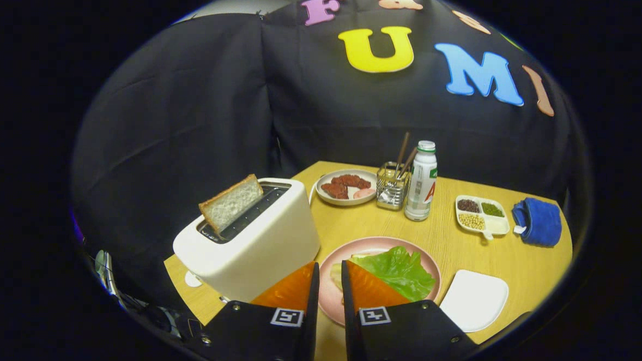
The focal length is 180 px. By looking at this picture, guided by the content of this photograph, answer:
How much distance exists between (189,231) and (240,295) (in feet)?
0.373

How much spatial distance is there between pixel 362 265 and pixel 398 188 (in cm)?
24.4

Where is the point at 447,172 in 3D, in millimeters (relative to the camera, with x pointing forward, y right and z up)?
(603, 518, 51)

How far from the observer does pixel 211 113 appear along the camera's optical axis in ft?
2.178

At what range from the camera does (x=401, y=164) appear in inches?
18.51

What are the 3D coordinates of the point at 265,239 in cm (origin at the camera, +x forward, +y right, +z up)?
(19.2, -6.7, -7.7)

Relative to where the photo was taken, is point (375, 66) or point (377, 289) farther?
point (375, 66)

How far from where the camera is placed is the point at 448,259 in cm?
25.1

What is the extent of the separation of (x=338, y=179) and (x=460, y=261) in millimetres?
491

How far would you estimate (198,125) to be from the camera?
0.633 meters

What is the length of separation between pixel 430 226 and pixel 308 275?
36.5 centimetres

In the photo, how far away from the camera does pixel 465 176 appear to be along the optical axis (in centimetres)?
56.3

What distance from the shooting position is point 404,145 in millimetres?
448

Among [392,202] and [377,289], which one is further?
[392,202]

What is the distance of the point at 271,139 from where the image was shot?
99.3cm

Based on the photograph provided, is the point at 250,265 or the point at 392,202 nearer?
the point at 250,265

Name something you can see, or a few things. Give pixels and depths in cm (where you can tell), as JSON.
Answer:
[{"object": "green lettuce leaf", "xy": [400, 269], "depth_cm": 23.7}, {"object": "white bottle", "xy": [421, 182], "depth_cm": 33.9}, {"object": "blue cloth", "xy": [537, 222]}, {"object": "bread slice", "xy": [231, 204], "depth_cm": 23.7}, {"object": "white tray", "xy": [474, 299]}, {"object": "white toaster", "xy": [250, 250], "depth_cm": 17.0}]

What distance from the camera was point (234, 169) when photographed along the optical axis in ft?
2.769
